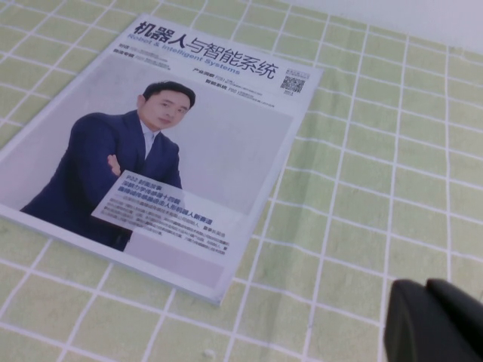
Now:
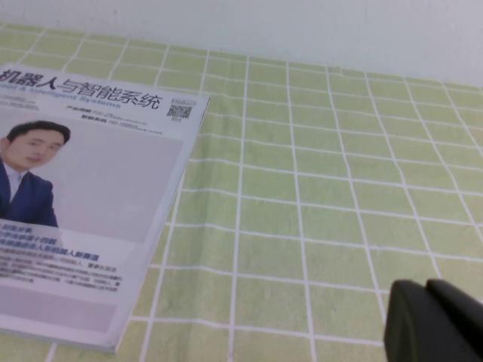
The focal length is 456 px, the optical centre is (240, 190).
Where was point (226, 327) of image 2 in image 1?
[309, 303]
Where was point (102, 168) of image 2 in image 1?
[219, 136]
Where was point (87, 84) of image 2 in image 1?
[212, 45]
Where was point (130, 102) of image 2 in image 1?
[249, 69]
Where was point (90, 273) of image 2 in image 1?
[205, 235]
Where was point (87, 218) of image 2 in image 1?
[205, 184]
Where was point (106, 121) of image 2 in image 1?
[226, 87]
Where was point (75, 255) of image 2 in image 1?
[193, 216]
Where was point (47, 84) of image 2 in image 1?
[178, 41]
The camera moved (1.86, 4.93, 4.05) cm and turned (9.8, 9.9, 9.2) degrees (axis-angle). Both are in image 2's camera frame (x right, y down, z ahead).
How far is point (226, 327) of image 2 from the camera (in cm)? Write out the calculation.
Same point in image 1: (309, 303)
Lens distortion: small
Without the rotation = (309, 303) rotated by (-9.8, -9.9, -9.2) degrees = (256, 381)
Shift in y = 381 - 327 = 54 px
Pixels from centre = 381 - 190 = 191 px
Depth = (focal length * move down - pixels from centre * move ahead) / shift = (456 * 4.93 - 191 * 4.05) / 54 = (2248.08 - 773.55) / 54 = 1474.53 / 54 = 27.3 cm
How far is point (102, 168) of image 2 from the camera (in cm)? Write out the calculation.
Same point in image 1: (219, 136)
Lens distortion: small
Without the rotation = (219, 136) rotated by (-9.8, -9.9, -9.2) degrees = (137, 224)
Shift in y = 224 - 168 = 56 px
Pixels from centre = 224 - 190 = 34 px
Depth = (focal length * move down - pixels from centre * move ahead) / shift = (456 * 4.93 - 34 * 4.05) / 56 = (2248.08 - 137.7) / 56 = 2110.38 / 56 = 37.7 cm
